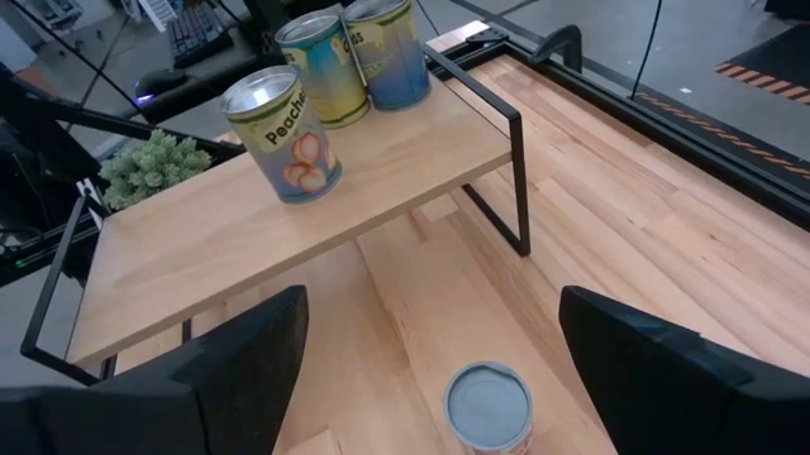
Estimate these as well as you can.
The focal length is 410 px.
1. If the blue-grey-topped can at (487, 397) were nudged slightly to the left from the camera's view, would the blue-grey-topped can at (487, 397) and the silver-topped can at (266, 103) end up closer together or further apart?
closer together
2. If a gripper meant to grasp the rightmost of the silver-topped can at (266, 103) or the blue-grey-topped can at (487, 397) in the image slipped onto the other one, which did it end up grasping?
the silver-topped can
